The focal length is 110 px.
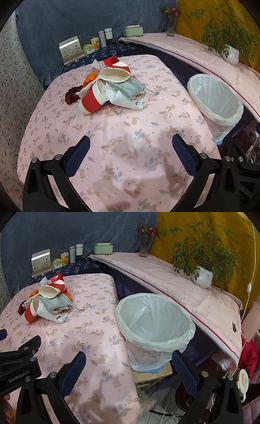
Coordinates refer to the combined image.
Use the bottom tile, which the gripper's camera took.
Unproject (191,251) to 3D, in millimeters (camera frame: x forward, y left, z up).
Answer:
(546, -432, 480)

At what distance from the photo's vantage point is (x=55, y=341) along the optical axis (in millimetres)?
214

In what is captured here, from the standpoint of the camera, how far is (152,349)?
221 millimetres

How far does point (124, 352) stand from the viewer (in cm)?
22.5

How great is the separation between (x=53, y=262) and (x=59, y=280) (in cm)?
79.5

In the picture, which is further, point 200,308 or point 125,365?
point 200,308

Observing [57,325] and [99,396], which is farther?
[57,325]

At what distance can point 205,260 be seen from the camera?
54.7cm

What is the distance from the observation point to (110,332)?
26.0 centimetres

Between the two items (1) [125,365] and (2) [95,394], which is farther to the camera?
(1) [125,365]

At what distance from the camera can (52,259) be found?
746 mm

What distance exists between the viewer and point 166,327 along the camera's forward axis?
0.44 meters

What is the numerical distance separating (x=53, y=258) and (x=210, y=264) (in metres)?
1.40

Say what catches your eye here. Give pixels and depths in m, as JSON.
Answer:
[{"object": "trash bin", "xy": [154, 324], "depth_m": 0.474}]

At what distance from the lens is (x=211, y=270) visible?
546mm

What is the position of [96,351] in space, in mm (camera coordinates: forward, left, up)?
(216, 73, -74)

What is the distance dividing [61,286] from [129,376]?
0.34 m

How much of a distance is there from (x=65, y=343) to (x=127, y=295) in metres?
0.71
